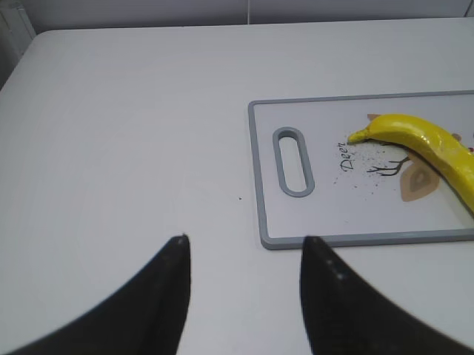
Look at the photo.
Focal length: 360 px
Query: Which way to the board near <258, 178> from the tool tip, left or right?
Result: Right.
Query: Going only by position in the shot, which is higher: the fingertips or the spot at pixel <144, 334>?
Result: The fingertips.
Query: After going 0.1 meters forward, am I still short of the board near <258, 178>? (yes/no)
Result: Yes.
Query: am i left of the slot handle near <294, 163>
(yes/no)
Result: Yes.
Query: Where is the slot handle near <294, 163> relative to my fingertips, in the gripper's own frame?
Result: Right: 0.064 meters, then down: 0.082 meters, then forward: 0.323 meters.
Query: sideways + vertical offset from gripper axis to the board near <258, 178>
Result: Right: 0.020 meters, then down: 0.094 meters.
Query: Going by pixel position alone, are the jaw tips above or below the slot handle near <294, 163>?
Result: Below.
